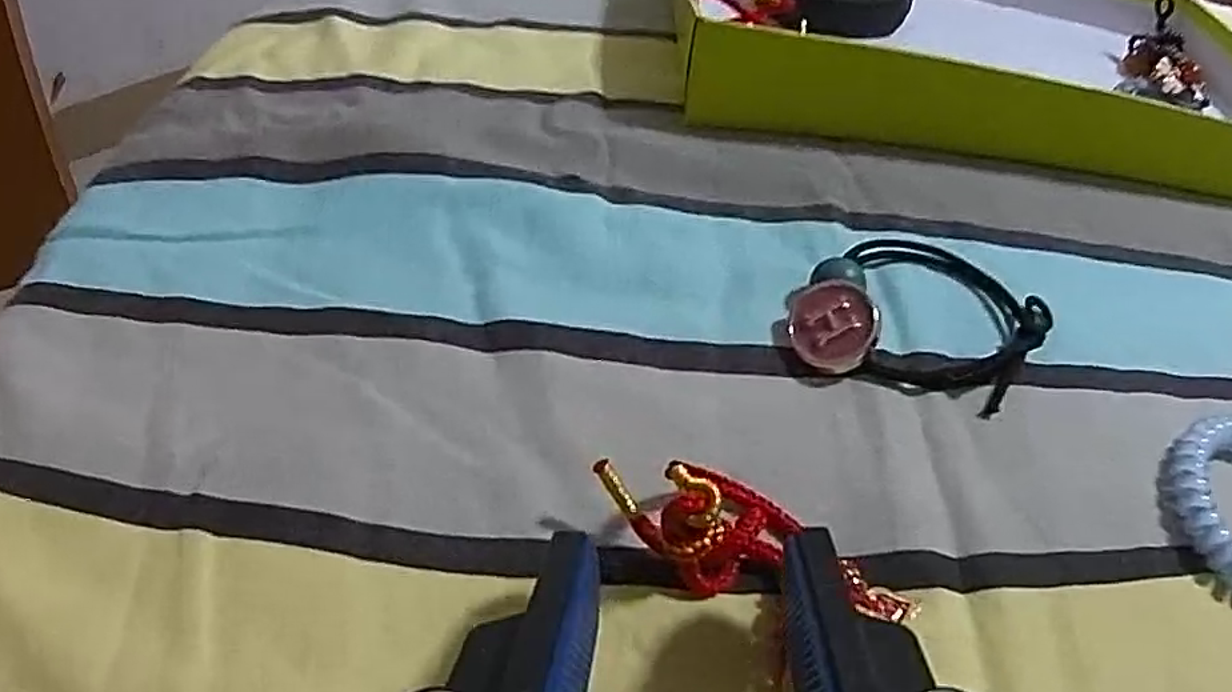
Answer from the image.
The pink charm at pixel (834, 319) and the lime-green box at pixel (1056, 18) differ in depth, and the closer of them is the pink charm.
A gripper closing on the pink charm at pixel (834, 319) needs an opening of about 0.020 meters.
